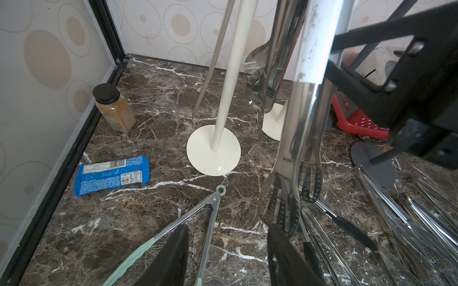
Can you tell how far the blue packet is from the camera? 328 millimeters
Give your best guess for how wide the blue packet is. 53 millimeters
